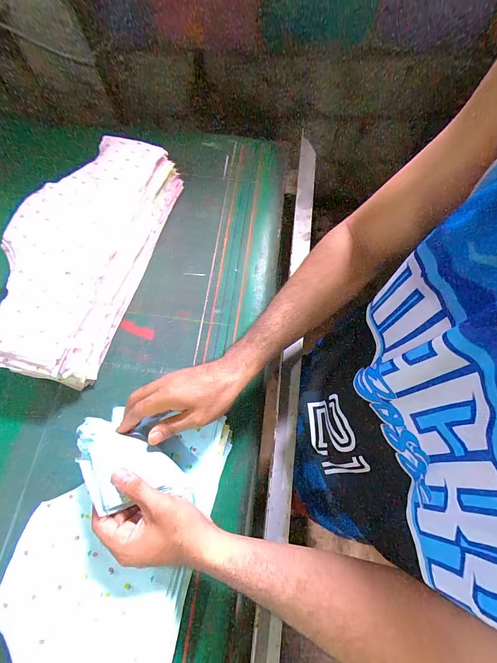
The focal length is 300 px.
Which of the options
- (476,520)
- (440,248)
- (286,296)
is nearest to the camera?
(476,520)

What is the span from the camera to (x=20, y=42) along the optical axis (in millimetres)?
480

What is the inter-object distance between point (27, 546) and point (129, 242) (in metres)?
0.477

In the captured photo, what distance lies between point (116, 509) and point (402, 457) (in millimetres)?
308

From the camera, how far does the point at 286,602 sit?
0.869ft

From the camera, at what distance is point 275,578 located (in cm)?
27.7

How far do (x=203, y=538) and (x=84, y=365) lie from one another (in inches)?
12.86

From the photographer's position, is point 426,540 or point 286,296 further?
point 286,296

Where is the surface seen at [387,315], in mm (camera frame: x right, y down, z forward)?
(140, -15, 295)

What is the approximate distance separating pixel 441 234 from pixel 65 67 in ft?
1.946

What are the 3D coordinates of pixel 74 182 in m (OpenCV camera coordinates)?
(-0.321, -0.272, 0.583)

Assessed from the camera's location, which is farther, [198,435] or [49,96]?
[49,96]

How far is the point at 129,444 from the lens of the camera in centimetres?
36.2

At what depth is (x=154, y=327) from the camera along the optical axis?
1.847ft

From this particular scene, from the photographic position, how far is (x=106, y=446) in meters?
0.350

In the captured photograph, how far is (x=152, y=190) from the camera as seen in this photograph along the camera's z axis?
60.8 cm

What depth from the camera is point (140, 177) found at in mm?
578

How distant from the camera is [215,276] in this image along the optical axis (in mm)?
601

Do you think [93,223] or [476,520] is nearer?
[476,520]

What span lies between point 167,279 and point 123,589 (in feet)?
1.590

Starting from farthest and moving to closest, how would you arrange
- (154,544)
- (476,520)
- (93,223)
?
(93,223) → (154,544) → (476,520)

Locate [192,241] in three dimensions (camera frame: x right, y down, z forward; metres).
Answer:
(-0.117, -0.184, 0.643)

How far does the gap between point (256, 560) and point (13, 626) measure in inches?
11.20
